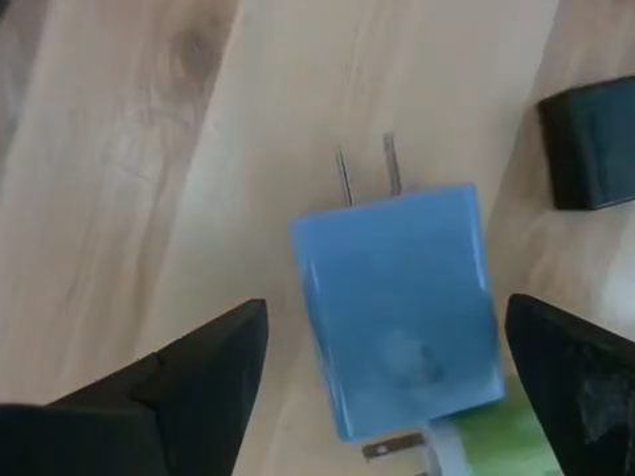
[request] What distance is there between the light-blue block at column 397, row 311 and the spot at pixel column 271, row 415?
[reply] 5.7 centimetres
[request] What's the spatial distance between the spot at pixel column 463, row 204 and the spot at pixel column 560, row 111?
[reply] 4.8 centimetres
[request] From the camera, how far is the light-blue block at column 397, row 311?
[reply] 9.6 centimetres
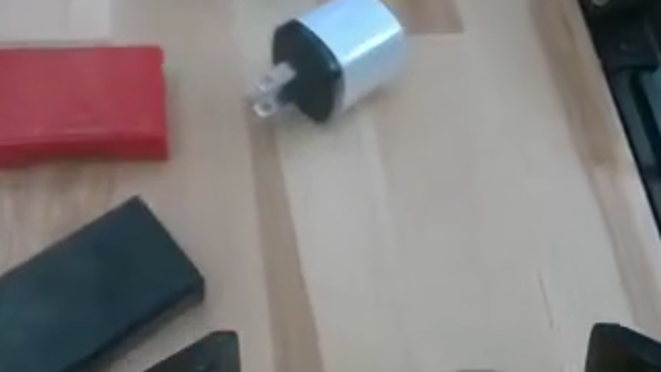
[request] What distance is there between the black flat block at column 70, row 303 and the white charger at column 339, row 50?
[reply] 10.9 centimetres
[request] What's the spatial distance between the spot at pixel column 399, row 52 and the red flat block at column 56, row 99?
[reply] 11.0 centimetres
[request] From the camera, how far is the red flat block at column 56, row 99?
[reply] 20.7 centimetres
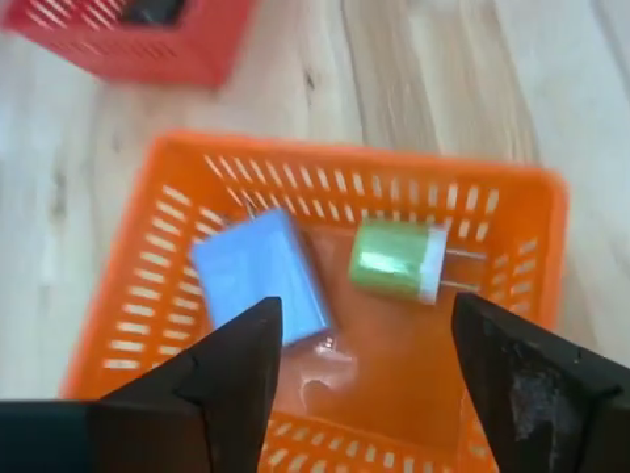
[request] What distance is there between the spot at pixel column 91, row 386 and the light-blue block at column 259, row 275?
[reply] 7.2 centimetres
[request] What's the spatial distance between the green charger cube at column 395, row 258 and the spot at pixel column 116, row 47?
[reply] 17.1 centimetres
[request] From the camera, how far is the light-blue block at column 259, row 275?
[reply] 17.3 centimetres
